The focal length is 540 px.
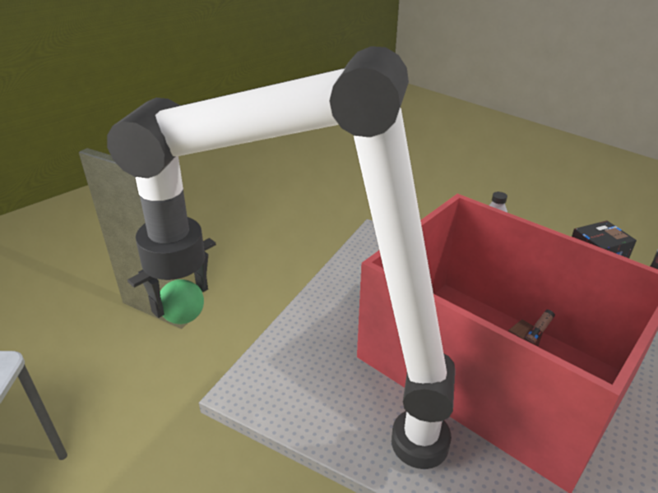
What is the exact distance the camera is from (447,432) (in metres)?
0.821

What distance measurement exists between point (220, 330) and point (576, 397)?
169.9 centimetres

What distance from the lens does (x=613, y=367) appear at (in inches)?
38.20

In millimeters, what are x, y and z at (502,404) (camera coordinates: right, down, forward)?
(257, 234, 791)

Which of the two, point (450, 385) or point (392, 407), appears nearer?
point (450, 385)

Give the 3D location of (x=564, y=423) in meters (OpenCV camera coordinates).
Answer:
(0.320, 0.240, 0.727)

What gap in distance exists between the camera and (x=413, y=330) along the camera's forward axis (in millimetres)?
675

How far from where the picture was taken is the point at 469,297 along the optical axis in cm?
112.6

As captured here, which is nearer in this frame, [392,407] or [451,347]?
[451,347]

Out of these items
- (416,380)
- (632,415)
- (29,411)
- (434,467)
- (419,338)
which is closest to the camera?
(419,338)

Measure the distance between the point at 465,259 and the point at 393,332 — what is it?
0.953 feet

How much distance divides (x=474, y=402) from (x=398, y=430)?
0.126m

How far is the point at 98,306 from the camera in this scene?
2323 mm

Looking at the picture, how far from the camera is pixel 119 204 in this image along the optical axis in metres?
1.959

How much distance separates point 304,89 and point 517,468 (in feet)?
2.114

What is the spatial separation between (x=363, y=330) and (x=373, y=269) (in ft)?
0.475

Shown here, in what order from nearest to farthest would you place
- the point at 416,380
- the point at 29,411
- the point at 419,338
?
1. the point at 419,338
2. the point at 416,380
3. the point at 29,411

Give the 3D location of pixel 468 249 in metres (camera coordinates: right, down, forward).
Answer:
(0.280, 0.006, 1.076)

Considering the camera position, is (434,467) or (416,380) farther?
(434,467)

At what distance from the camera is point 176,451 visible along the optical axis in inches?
68.89

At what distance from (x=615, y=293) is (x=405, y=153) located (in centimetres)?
56.0

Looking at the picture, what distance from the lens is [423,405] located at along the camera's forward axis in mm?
734

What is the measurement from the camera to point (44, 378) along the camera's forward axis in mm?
1996
